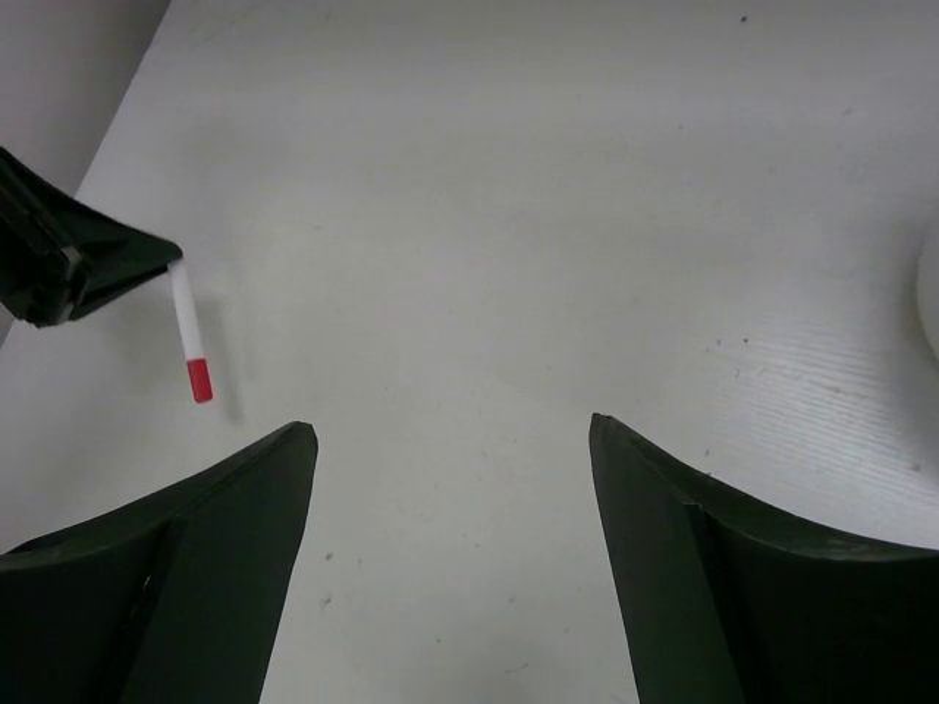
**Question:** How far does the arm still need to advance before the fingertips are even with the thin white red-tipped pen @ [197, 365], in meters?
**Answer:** 0.169 m

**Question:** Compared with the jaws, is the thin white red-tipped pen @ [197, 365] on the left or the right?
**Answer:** left

